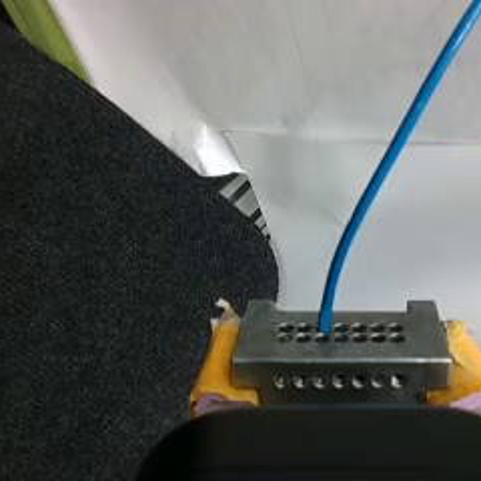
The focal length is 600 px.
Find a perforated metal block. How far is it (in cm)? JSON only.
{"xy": [343, 347], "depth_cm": 11.8}
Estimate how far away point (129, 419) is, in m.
0.388
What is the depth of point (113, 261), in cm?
41.7
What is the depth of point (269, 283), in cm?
49.0
